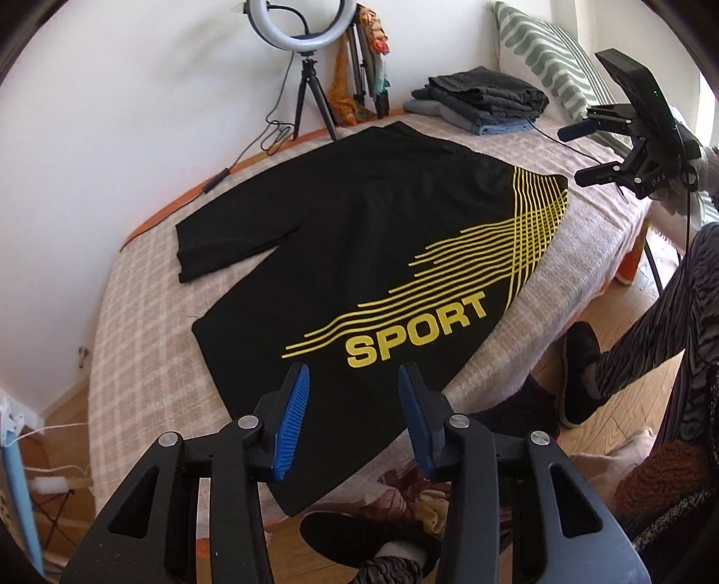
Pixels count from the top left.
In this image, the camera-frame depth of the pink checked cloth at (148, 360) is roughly 24.7 centimeters.
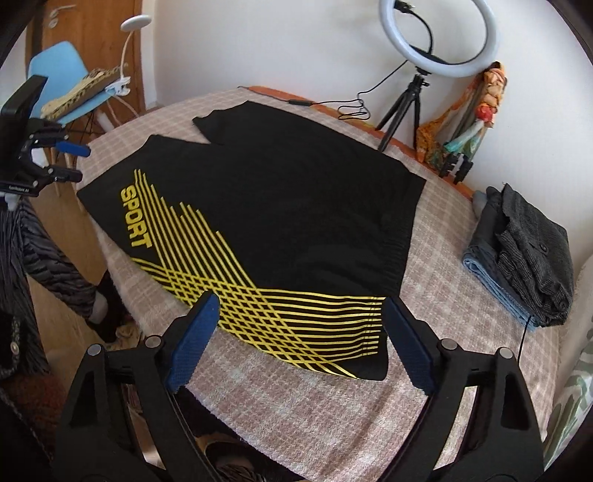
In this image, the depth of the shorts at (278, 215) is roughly 27.2 centimeters.
